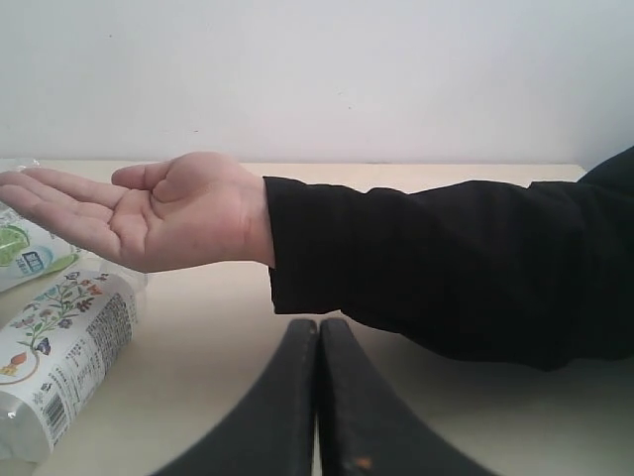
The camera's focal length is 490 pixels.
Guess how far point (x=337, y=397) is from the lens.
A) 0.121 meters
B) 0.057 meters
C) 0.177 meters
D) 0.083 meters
D) 0.083 meters
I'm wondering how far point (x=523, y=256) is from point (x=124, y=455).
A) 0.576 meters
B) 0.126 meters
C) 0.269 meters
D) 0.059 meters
C) 0.269 meters
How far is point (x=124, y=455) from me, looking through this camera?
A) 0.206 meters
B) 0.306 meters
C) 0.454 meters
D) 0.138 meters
B) 0.306 meters
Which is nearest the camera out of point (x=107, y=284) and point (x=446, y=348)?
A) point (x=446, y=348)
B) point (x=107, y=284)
A) point (x=446, y=348)
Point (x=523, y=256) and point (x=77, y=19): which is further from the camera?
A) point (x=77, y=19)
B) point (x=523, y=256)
A) point (x=77, y=19)
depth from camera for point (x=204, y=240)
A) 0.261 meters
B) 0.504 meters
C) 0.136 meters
A) 0.261 meters
